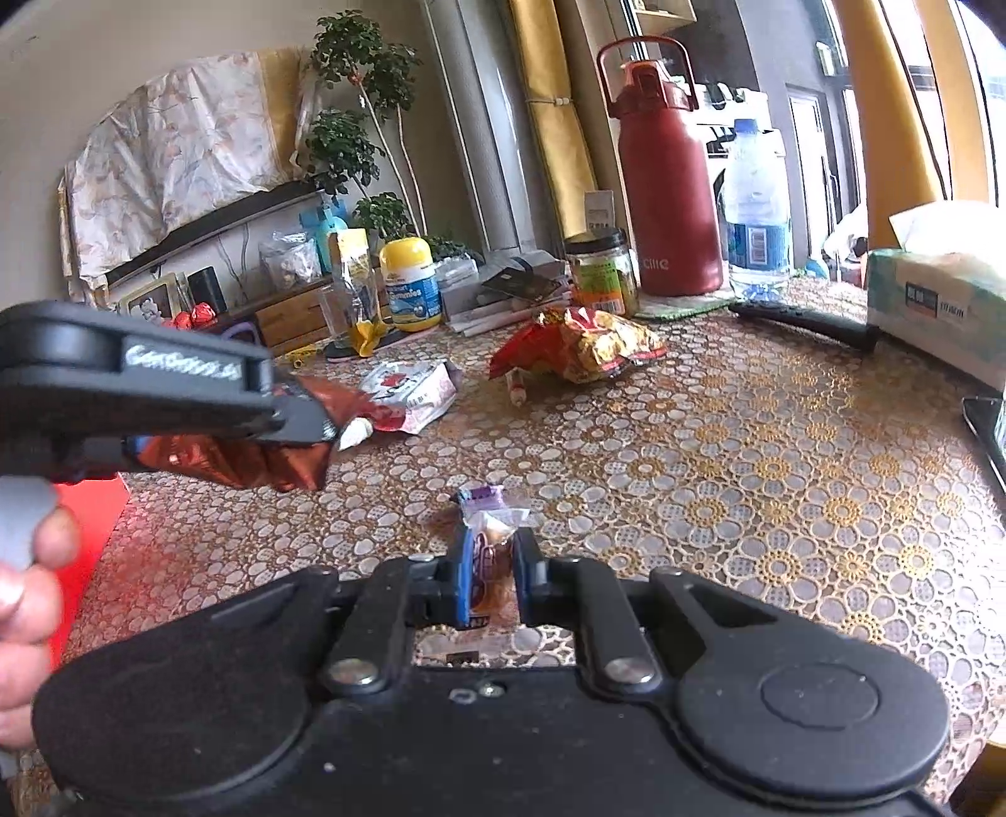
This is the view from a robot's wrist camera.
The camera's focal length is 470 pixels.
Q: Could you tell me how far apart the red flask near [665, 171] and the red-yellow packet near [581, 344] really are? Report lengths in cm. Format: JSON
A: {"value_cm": 26.8}
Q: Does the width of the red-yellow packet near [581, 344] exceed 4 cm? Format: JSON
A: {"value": true}
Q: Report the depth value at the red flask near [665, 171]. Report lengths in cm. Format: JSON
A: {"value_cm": 39.6}
